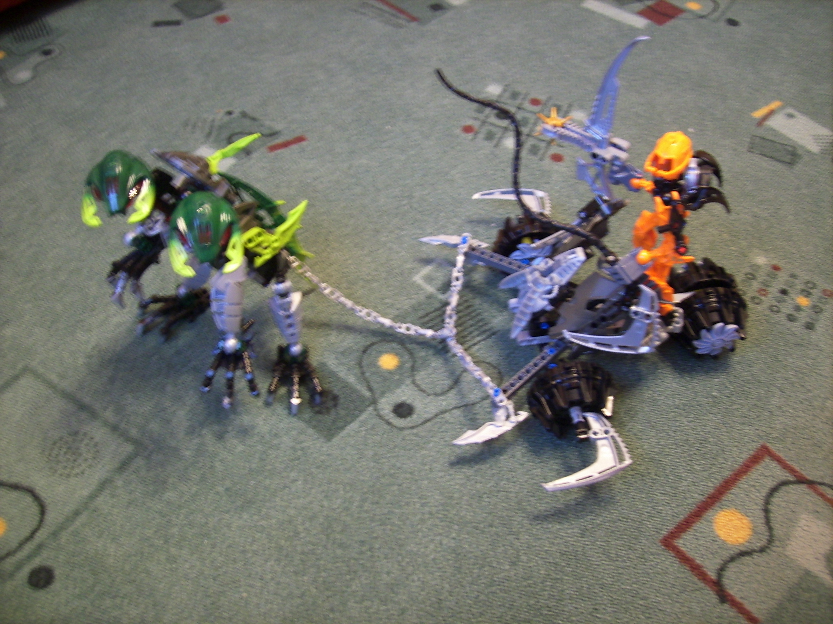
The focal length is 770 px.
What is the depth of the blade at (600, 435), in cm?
50.2
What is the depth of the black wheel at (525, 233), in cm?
62.4
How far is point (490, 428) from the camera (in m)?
0.517
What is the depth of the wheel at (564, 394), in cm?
53.0
